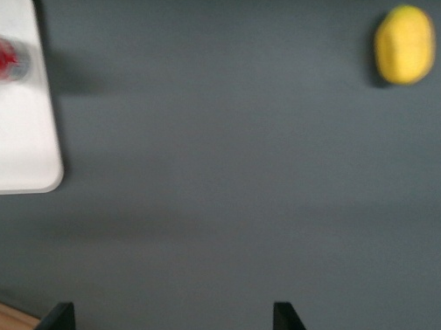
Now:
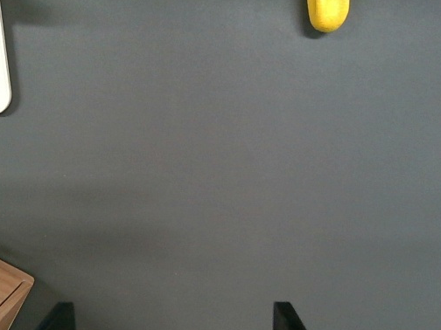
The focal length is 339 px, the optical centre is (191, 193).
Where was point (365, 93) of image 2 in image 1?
[437, 138]
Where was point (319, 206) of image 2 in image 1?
[387, 254]
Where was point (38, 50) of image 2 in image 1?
[87, 120]
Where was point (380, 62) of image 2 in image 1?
out of view
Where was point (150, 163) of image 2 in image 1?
[209, 224]
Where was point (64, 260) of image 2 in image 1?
[123, 323]
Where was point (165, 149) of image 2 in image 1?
[225, 210]
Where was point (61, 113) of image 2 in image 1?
[114, 182]
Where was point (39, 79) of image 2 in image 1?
[90, 149]
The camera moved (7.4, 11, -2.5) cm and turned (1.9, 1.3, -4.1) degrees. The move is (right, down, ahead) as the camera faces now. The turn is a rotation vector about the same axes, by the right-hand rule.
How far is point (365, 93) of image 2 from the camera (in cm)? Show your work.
In image 1: (437, 138)
Lens distortion: small
Without the rotation = (437, 138) rotated by (-1.9, -1.3, 4.1) degrees = (427, 167)
Disparity in y = 167 - 93 = 74 px
Pixels from centre = 167 - 193 = -26 px
Depth = (focal length * move down - pixels from centre * move ahead) / disparity = (339 * 11 - (-26) * (-2.5)) / 74 = (3729 - 65) / 74 = 3664 / 74 = 49.5 cm
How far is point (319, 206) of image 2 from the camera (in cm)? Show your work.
In image 1: (387, 254)
Lens distortion: small
Without the rotation = (387, 254) rotated by (-1.9, -1.3, 4.1) degrees = (373, 278)
Disparity in y = 278 - 206 = 72 px
Pixels from centre = 278 - 193 = 85 px
Depth = (focal length * move down - pixels from centre * move ahead) / disparity = (339 * 11 - 85 * (-2.5)) / 72 = (3729 - (-212.5)) / 72 = 3941.5 / 72 = 54.7 cm
